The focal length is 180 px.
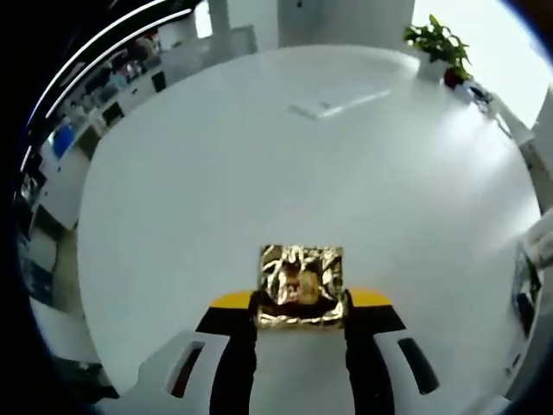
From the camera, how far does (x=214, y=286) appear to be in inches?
4.95

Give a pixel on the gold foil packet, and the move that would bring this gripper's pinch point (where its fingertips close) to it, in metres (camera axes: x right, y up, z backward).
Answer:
(300, 286), offset (0.007, 0.001, 0.008)

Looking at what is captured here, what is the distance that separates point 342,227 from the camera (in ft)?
0.491

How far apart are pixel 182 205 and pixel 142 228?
0.197 feet

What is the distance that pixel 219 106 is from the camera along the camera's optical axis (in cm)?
26.5

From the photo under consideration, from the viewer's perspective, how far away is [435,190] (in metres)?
0.169

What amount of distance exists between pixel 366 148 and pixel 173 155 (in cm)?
25.5

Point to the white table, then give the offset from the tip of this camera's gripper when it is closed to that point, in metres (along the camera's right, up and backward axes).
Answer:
[258, 156], offset (-0.036, 0.113, -0.069)

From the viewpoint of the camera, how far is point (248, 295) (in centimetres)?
9.5

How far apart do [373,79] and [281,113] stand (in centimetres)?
32.0

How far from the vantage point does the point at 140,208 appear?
0.163m

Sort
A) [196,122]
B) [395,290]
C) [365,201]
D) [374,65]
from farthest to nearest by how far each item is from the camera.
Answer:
1. [374,65]
2. [196,122]
3. [365,201]
4. [395,290]

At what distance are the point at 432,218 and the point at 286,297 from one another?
0.163 metres

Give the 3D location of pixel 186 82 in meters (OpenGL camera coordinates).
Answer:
(-0.339, 0.412, -0.395)

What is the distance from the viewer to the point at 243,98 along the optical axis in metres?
0.275

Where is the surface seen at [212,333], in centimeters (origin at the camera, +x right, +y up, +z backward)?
(-3.5, -5.2, -6.1)

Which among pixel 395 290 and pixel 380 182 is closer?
pixel 395 290

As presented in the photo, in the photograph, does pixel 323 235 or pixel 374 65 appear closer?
pixel 323 235

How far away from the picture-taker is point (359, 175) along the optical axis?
17.7 cm
